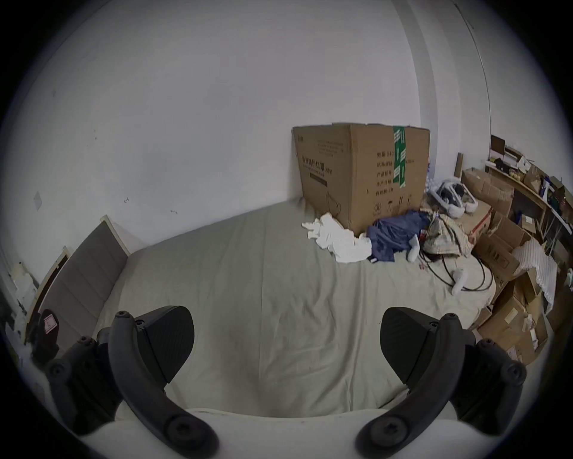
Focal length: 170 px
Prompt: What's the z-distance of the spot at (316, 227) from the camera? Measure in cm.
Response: I'd say 82.8 cm.

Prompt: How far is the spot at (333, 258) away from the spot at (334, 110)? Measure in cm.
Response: Close to 101.0 cm.

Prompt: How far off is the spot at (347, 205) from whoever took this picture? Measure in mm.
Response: Its depth is about 673 mm.

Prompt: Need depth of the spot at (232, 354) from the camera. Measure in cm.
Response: Estimated at 39.4 cm.

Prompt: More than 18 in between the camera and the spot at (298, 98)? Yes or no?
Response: Yes

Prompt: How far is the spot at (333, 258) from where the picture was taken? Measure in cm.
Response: Around 66.0 cm.

